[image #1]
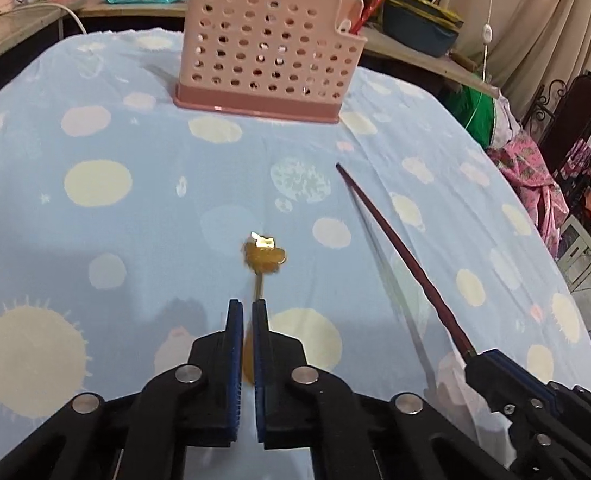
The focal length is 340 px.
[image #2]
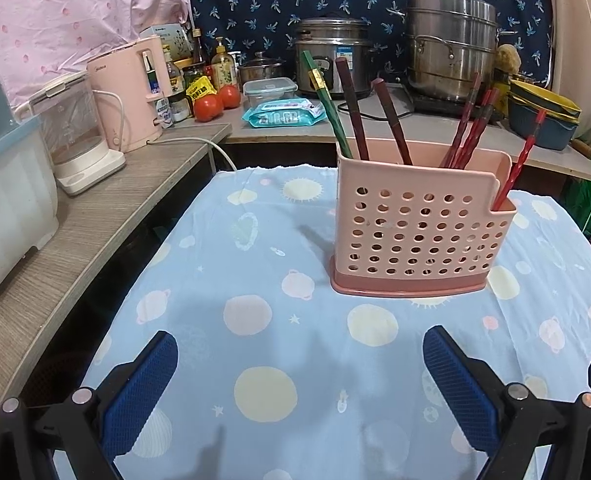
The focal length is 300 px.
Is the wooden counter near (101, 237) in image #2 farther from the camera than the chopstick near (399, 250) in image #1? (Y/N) Y
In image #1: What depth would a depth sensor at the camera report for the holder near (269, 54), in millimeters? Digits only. 279
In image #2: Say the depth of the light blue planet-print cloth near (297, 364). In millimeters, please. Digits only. 247
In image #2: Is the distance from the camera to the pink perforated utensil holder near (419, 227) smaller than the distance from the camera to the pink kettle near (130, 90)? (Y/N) Y
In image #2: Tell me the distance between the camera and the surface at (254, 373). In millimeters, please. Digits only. 242
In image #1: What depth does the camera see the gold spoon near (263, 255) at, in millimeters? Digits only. 206
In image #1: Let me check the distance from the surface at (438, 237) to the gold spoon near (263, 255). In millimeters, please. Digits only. 162
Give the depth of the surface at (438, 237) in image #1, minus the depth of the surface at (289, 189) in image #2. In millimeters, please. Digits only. -189
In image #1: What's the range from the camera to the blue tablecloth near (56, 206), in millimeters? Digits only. 183
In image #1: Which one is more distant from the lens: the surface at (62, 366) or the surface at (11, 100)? surface at (11, 100)
